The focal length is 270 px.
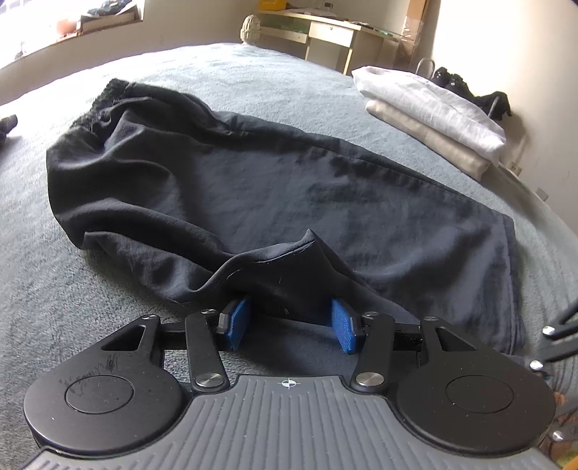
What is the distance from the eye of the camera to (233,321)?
0.104 meters

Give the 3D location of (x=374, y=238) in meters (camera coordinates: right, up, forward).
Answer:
(0.069, 0.002, 0.216)

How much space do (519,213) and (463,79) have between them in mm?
1115

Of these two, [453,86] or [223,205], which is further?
[453,86]

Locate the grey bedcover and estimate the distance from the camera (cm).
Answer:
[72,289], 13.6 cm

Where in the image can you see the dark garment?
(253, 188)

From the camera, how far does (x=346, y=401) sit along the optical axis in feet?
0.182

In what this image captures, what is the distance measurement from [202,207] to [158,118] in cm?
12.5

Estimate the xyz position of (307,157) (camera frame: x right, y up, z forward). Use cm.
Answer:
(1.6, 8.4, 26.6)

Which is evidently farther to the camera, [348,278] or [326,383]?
[348,278]

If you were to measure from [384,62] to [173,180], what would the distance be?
1.460 m

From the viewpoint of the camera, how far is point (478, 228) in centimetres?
23.7

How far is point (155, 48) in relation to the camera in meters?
1.052

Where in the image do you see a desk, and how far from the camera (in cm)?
(325, 36), 103.9 cm

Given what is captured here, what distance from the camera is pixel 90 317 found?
12.8 cm

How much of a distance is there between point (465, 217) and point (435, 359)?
0.795 feet

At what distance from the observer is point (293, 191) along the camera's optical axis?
0.233m

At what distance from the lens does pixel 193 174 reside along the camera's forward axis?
219 millimetres

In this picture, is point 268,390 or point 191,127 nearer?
point 268,390

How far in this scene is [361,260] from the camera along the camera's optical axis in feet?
0.649
